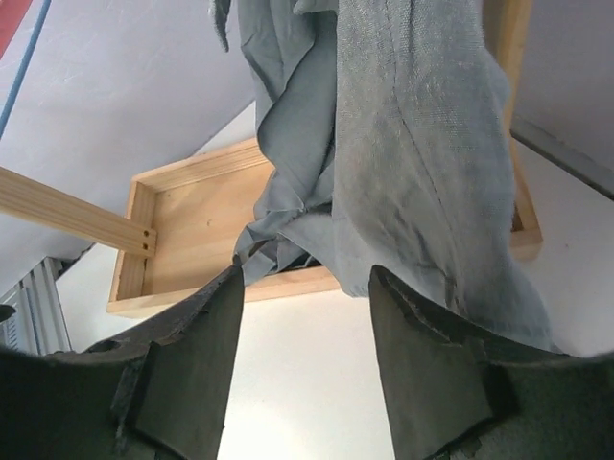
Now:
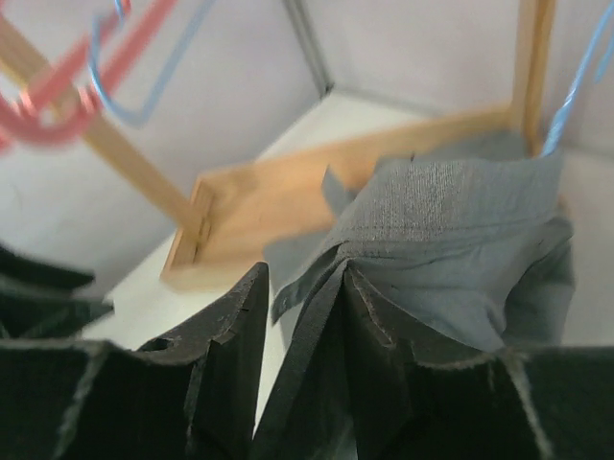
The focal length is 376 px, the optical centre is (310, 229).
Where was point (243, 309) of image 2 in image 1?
on the gripper
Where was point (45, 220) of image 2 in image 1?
out of view
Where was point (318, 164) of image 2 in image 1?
hidden
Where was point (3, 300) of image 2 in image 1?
out of view
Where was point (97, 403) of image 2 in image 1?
on the gripper
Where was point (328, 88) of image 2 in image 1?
hidden
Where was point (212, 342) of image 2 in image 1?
on the gripper
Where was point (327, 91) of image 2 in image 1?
hidden
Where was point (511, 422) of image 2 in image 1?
on the gripper
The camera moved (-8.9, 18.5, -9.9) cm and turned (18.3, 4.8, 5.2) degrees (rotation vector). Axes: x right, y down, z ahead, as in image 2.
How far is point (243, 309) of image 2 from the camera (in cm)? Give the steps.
In image 1: it moves with the camera, so can't triangulate
Depth ≈ 9.8 cm
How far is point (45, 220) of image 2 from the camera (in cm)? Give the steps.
In image 1: out of view, so can't triangulate
Depth ≈ 64.1 cm
